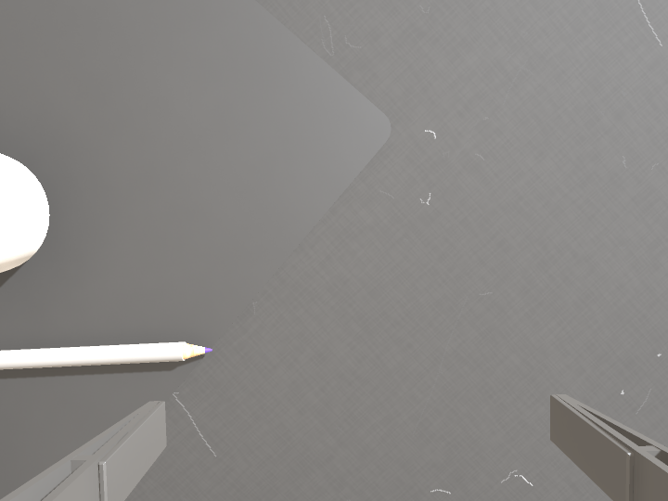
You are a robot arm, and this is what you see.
[request] Point 183,240 or point 2,215, farther from camera? Reply in plain English.
[reply] Of point 183,240 and point 2,215, the camera is farther from point 183,240.
[request] Depth estimate for the pen at 99,355, please. Reply in plain English.
[reply] Looking through the camera, the pen at 99,355 is about 0.210 meters away.
[request] What distance is point 248,37 from the camera at? Reply in plain English.
[reply] Point 248,37 is at a depth of 0.209 meters.
